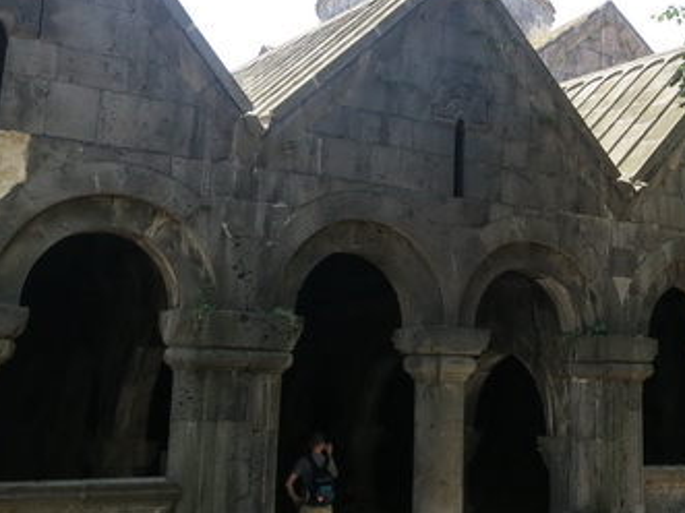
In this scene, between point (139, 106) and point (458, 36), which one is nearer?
point (139, 106)

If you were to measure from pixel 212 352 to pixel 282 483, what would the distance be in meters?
5.85

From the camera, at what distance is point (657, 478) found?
1159 centimetres

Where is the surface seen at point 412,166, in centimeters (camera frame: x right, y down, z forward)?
(68, -87, 1029)

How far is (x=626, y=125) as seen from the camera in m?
13.0

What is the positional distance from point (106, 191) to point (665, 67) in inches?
322

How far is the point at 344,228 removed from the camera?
9982mm

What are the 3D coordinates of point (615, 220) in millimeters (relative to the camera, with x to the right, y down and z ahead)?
(2994, -389, 11465)

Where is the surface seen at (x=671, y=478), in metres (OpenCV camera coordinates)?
(3.64, 2.47, 11.68)

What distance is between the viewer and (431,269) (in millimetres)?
10275

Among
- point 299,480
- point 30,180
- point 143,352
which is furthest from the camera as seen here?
point 143,352

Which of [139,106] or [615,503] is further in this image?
[615,503]

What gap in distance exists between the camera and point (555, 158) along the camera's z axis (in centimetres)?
1118

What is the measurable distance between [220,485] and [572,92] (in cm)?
888

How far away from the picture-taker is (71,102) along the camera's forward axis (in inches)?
349

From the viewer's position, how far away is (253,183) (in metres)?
9.48

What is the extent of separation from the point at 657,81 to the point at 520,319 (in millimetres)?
3905

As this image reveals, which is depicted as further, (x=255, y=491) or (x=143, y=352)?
(x=143, y=352)

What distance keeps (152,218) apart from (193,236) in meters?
0.37

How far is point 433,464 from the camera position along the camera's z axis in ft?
33.5

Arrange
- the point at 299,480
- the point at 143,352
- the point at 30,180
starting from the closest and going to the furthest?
the point at 30,180, the point at 299,480, the point at 143,352

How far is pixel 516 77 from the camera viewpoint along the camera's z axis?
11072 millimetres

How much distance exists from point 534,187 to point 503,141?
591 millimetres
